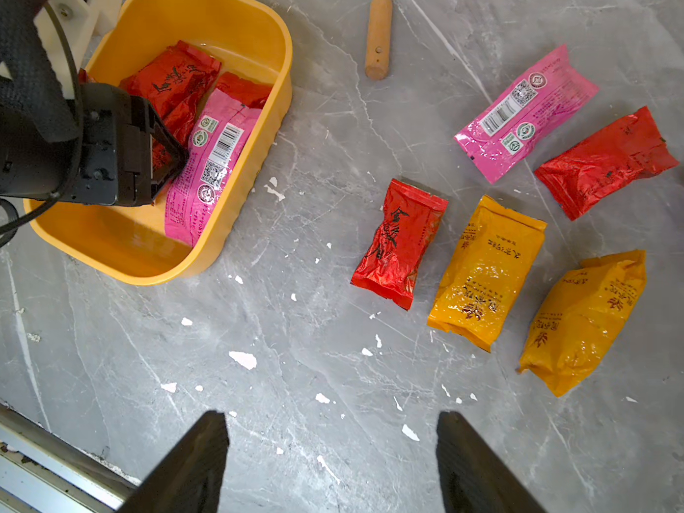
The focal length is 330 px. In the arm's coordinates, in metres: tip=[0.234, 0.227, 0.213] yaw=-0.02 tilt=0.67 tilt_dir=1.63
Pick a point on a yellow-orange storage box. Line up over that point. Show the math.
Yellow-orange storage box: at (252, 15)
Where the gripper would land: (339, 351)
Gap right in the image ≈ -0.078 m
Gap up in the image ≈ 0.275 m
Image right, in the arm's axes = (cos(yaw), sin(yaw)) = (cos(-0.02), sin(-0.02)) = (1.000, -0.020)
Image up, in the arm's axes = (-sin(yaw), cos(yaw)) = (0.020, 1.000)
Move = gap right * image right + gap up * image up = -0.078 * (1.000, -0.020) + 0.275 * (0.020, 1.000) = (-0.072, 0.277) m
Target = tip + move = (0.234, 0.227) + (-0.072, 0.277) = (0.162, 0.504) m
Distance to move = sqrt((-0.072)^2 + 0.277^2) = 0.286 m
Lined up before moving (within 0.02 m)? 0.286 >= 0.02, so no
